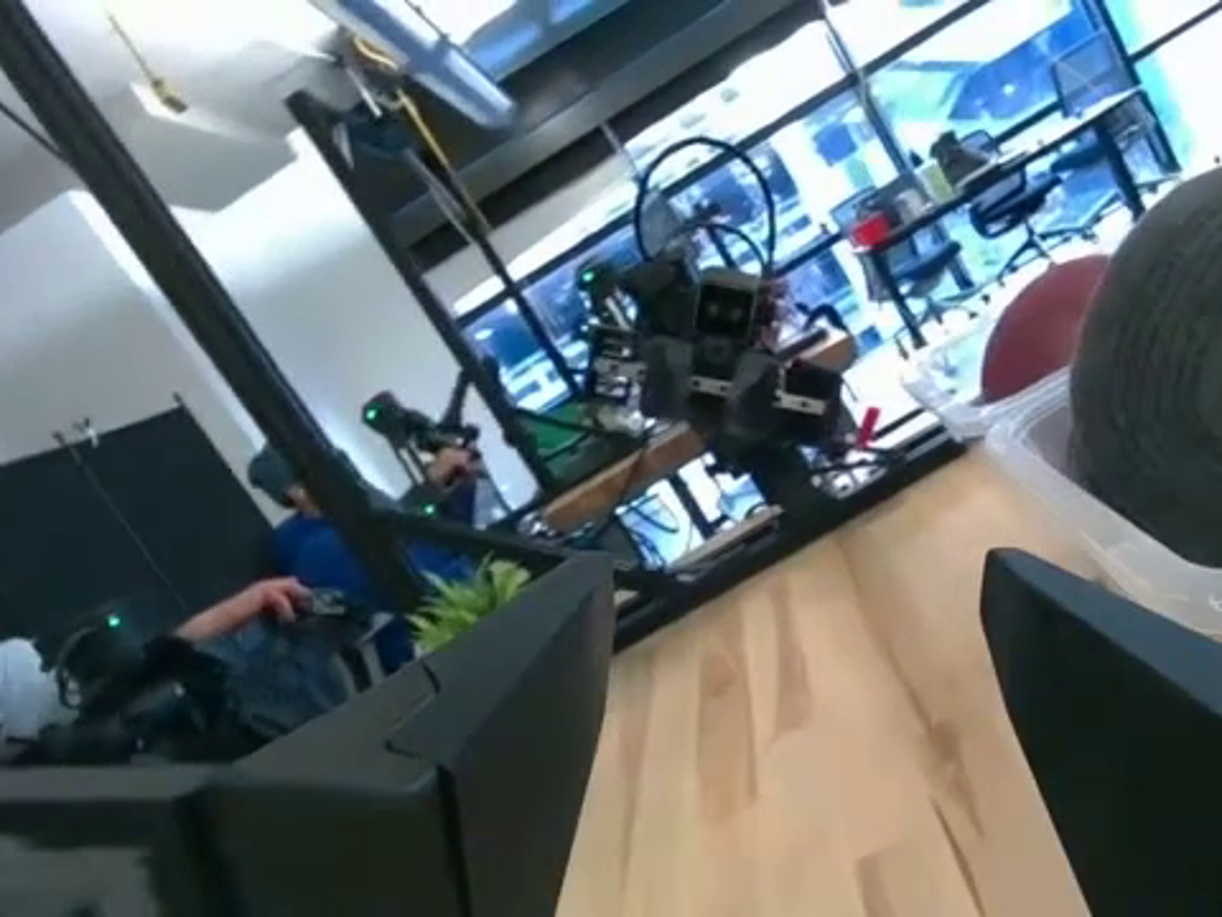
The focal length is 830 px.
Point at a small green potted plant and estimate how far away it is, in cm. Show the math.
Location: (449, 602)
Edge pixels: (414, 626), (507, 563)
Size in the image = √((507 − 414)² + (626 − 563)²) = 112 px
Physical size ≈ 8.2 cm
Depth = focal length × physical size / size in the image = 830 × 8.2 / 112 = 60.8 cm
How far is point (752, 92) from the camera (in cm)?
443.9
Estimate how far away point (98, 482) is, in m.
2.985
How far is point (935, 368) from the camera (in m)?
0.532
